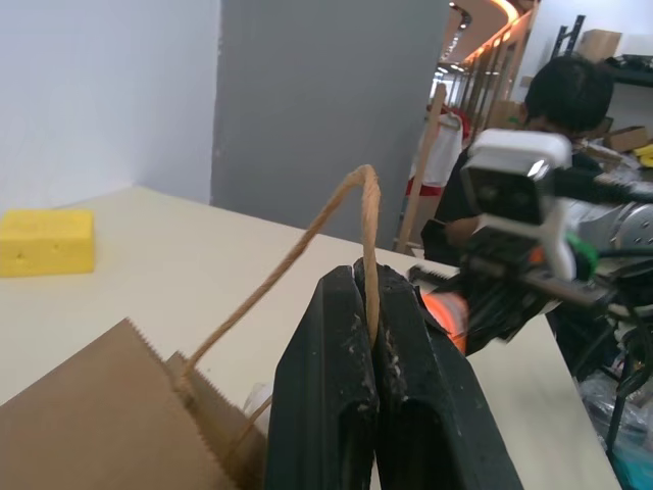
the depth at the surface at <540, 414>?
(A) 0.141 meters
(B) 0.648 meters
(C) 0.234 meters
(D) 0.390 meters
D
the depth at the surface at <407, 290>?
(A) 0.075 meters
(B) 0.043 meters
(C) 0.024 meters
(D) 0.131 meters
A
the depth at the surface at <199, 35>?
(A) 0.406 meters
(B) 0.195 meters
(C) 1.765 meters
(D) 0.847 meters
D
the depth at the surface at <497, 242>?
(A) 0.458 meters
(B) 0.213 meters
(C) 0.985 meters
B
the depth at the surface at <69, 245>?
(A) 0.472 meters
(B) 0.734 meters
A
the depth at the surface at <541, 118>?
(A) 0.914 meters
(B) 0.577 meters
A
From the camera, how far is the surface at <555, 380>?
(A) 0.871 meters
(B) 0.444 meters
B
